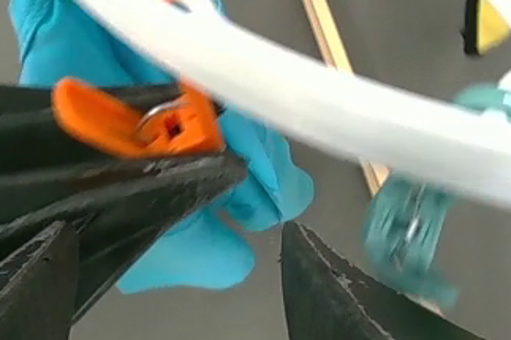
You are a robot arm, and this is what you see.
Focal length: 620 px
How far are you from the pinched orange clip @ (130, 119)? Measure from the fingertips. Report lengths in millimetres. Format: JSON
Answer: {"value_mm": 31}
